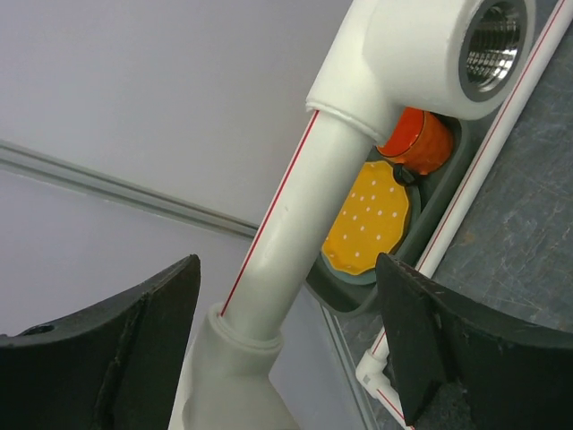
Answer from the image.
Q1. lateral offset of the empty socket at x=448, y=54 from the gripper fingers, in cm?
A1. right by 4.4

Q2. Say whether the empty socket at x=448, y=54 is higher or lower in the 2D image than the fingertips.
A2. higher

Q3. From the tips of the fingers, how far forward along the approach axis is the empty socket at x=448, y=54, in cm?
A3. 1.1

